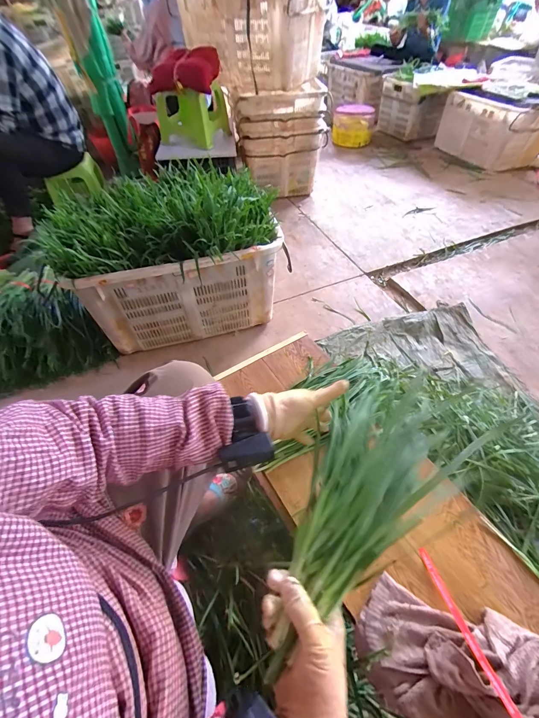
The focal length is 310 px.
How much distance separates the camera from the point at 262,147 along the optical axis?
156.9cm

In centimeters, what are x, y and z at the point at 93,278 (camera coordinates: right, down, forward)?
(-48.1, -22.0, 84.9)

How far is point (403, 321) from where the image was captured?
1.182 metres

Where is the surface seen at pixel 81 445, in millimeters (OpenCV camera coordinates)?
(-193, 89, 320)

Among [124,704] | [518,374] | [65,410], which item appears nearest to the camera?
[124,704]

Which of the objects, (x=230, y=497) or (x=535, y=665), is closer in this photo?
(x=535, y=665)

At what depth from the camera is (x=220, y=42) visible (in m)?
1.356

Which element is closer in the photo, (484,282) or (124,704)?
(124,704)

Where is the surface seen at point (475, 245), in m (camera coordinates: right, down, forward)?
(1.020, -0.561, 1.538)

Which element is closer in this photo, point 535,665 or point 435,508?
point 535,665

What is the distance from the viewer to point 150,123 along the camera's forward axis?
1.689 metres

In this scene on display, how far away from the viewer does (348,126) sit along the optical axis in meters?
2.114

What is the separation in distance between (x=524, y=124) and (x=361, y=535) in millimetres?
2522

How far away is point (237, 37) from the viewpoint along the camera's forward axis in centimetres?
133.6

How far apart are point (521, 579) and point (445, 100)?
268.7 cm

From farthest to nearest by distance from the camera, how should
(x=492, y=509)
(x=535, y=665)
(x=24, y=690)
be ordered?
(x=492, y=509)
(x=535, y=665)
(x=24, y=690)

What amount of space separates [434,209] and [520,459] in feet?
4.739

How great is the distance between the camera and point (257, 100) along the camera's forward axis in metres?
1.394

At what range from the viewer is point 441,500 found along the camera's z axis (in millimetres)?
591

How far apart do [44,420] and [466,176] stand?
247.7 cm

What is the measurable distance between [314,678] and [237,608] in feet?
1.162

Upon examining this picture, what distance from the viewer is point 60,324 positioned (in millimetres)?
1064

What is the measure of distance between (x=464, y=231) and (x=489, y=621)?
5.561ft
